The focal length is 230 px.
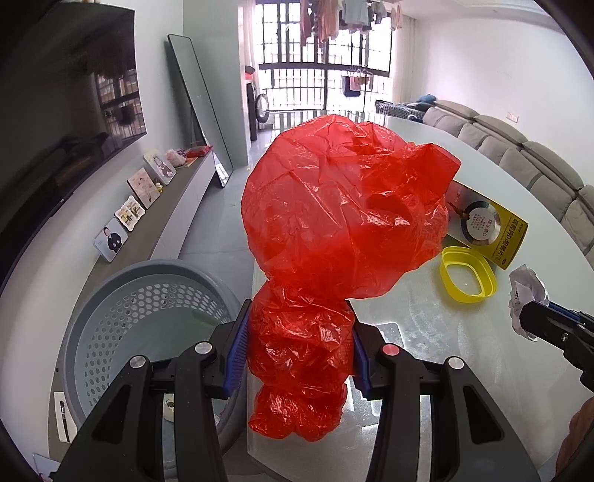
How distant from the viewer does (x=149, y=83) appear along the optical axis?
0.948m

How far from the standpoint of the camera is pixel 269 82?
3.021 metres

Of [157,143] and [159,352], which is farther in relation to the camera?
[157,143]

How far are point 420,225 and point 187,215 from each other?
4.129ft

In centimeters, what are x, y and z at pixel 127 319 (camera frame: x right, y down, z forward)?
(-25.5, 10.7, 26.0)

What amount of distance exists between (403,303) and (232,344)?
6.65 inches

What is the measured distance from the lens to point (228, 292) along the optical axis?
22.3 cm

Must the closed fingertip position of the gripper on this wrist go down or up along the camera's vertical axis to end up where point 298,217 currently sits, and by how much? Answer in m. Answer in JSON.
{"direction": "up", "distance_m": 0.045}

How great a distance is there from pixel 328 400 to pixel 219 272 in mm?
1189

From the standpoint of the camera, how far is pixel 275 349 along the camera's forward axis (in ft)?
0.272

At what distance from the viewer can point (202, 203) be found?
1.706 meters

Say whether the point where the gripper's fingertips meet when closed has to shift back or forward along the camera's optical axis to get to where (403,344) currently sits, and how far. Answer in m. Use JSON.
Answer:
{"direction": "forward", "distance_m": 0.032}

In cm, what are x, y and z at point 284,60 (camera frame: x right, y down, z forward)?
(-19.1, -302.9, 275.5)

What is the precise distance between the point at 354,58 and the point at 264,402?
431.0 centimetres

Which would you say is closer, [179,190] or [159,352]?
[159,352]

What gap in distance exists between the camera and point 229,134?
6.454ft

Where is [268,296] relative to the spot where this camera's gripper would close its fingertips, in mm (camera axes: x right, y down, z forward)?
(-11, -14, -38)

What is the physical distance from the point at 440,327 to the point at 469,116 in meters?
2.859

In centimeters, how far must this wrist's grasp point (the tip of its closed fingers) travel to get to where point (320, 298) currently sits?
4.7

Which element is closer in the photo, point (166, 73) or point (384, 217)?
point (384, 217)

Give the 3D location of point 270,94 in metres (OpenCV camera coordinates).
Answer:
(-0.439, -2.558, 3.163)

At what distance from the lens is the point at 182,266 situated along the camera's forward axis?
9.68 inches

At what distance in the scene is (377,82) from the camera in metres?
2.955

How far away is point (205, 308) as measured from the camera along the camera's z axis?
0.289 m

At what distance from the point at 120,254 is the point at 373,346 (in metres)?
0.988

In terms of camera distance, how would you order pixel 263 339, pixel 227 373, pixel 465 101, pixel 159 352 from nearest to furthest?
pixel 227 373 < pixel 263 339 < pixel 159 352 < pixel 465 101

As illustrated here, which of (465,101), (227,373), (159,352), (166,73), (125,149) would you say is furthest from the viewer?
(465,101)
